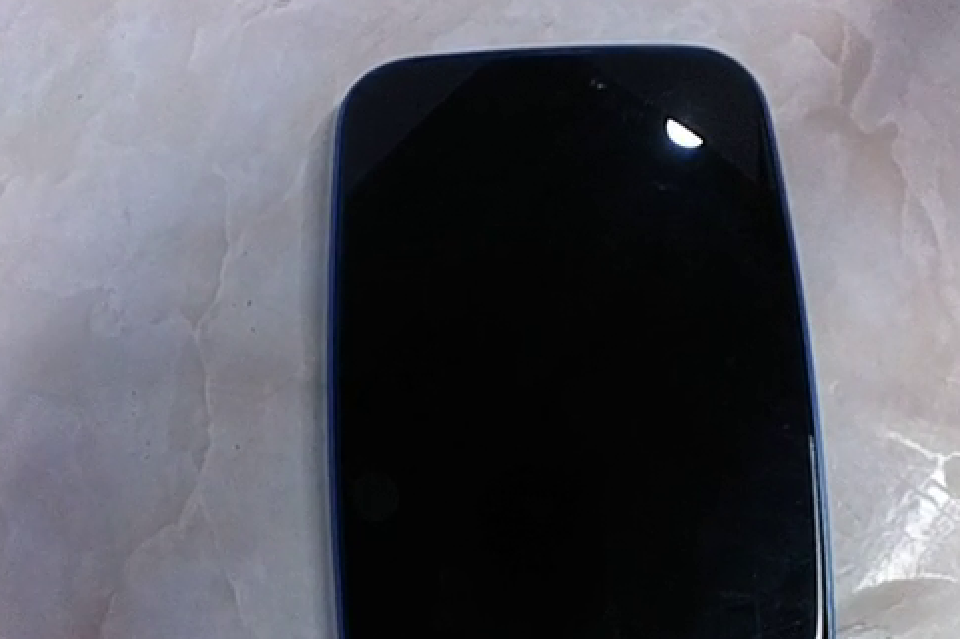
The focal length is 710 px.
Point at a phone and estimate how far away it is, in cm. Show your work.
Position in the image: (577, 494)
Opposite edges: (332, 476), (816, 451)
Size in the image = sqrt((816 - 332)**2 + (476 - 451)**2) = 485 px
Actual size ~ 7.2 cm
Depth = focal length * actual size / size in the image = 710 * 7.2 / 485 = 10.5 cm
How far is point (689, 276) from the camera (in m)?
0.103
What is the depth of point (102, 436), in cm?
10.5
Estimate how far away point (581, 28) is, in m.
0.121
